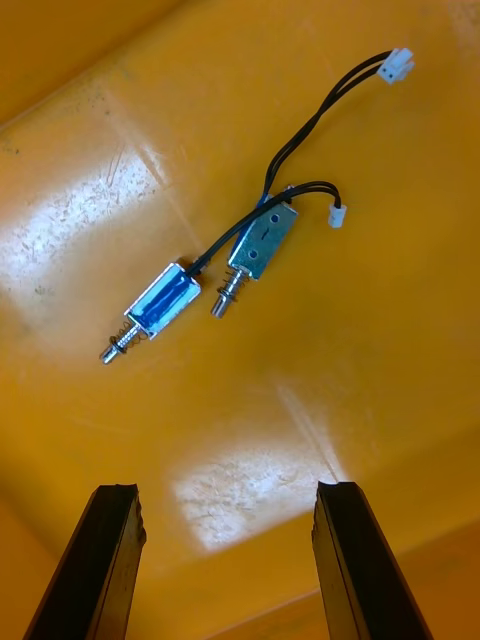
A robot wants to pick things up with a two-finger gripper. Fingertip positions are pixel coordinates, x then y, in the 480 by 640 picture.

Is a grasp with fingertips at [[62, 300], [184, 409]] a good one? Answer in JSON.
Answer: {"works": false, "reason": "off_balance"}

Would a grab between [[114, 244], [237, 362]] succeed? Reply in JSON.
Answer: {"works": true}

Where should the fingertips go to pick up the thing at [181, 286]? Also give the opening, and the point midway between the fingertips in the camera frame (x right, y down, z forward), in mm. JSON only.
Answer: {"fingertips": [[139, 261], [256, 308]], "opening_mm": 51, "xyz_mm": [-13, -10, 161]}

